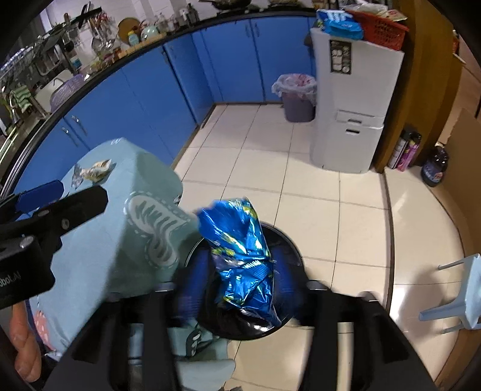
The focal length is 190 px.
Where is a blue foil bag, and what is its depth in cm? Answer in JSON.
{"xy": [229, 224], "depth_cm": 11.6}
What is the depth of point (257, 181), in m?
0.964
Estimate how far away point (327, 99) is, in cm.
59.7
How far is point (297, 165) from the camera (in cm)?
96.8
